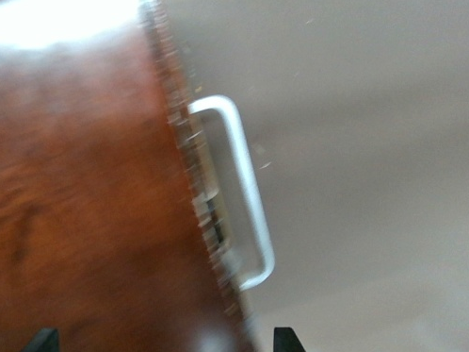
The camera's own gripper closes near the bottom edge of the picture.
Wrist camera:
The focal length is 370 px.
Relative to the jaws and in their own frame, the rigid white handle located at (x=253, y=201) is 9.2 cm right, 3.2 cm up and 30.5 cm forward.
